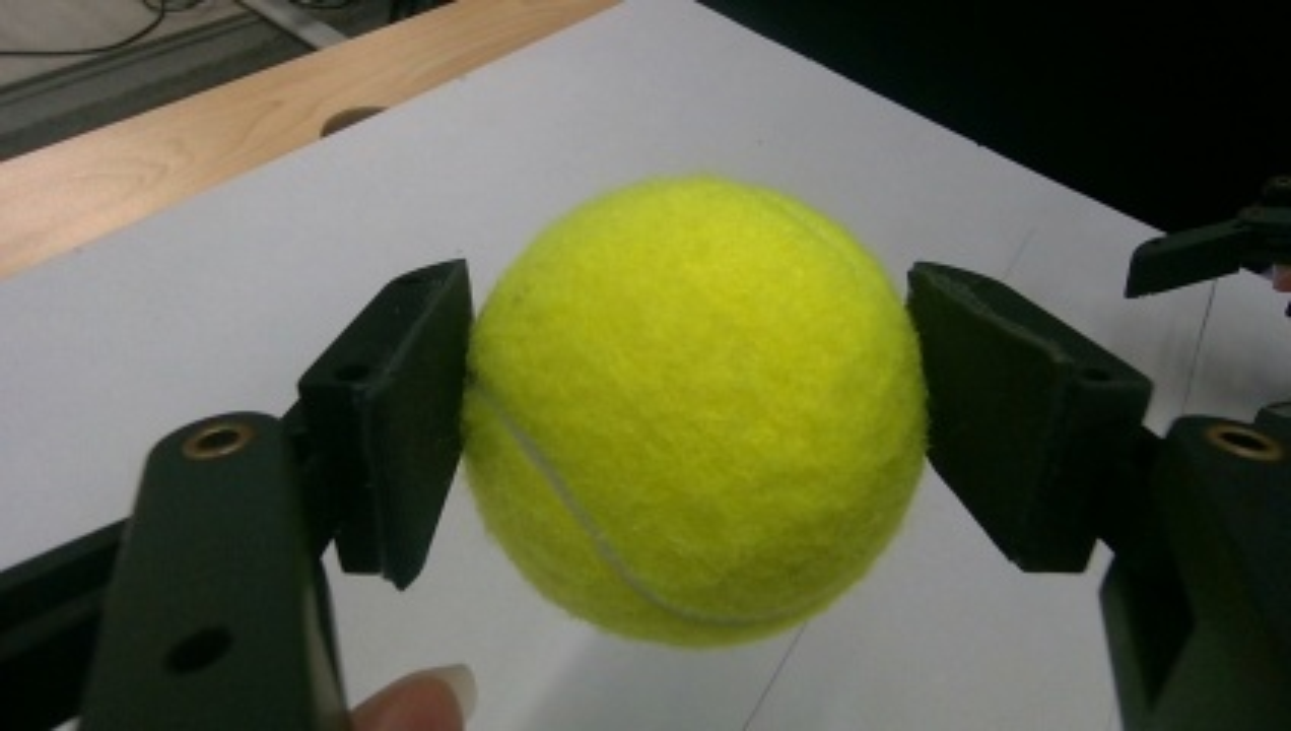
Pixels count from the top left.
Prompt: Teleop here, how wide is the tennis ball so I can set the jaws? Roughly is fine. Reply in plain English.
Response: Approximately 3 inches.

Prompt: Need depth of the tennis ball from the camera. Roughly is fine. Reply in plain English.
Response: Looks like 3 inches.

